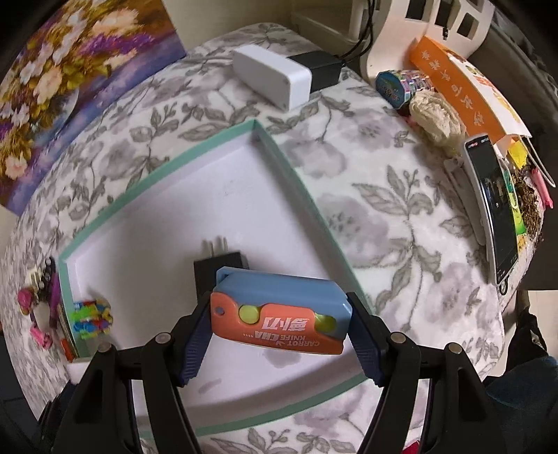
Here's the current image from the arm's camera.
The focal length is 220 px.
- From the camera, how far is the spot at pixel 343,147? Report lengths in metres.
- ~0.189 m
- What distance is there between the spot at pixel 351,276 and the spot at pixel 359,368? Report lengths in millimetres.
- ~81 mm
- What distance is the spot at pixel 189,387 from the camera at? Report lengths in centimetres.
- ~15.1 cm
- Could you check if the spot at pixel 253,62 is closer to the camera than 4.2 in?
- No
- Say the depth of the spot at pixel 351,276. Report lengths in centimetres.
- ~14.1 cm
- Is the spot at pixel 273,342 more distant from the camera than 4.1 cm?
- Yes
